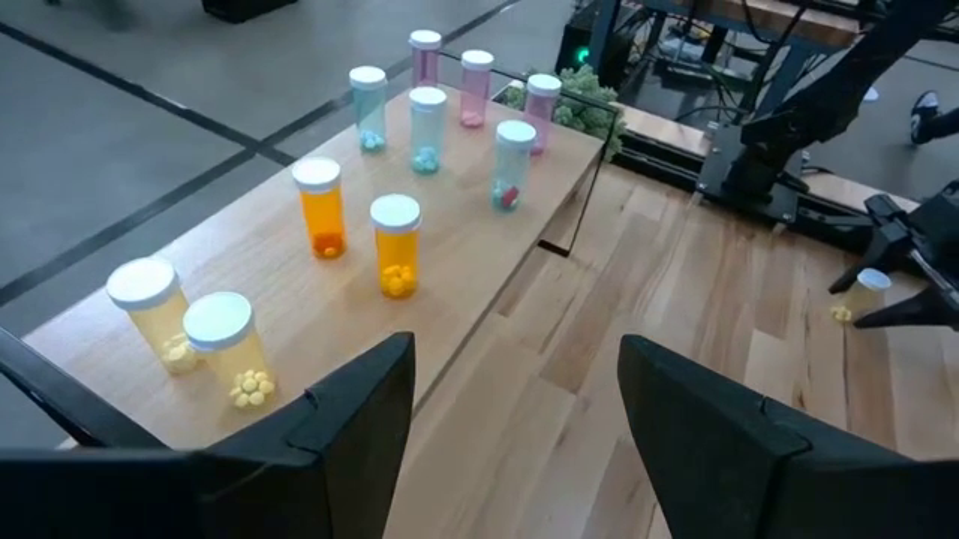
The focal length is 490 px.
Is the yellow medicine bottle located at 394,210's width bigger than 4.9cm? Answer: no
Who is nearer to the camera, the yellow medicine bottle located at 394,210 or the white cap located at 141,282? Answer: Going with the white cap.
